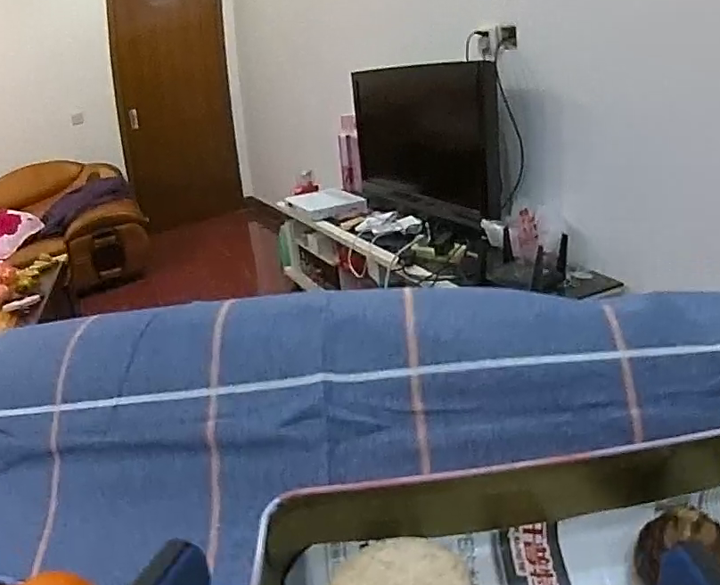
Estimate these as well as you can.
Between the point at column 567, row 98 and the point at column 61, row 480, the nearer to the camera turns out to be the point at column 61, row 480.
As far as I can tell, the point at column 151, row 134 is 3.86 m from the camera.
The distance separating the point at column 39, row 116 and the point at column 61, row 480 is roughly 4.15 m.
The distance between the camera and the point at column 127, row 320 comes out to 0.27 m.
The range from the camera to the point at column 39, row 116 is 3.41 m.
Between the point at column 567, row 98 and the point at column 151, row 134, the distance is 3.41 m.
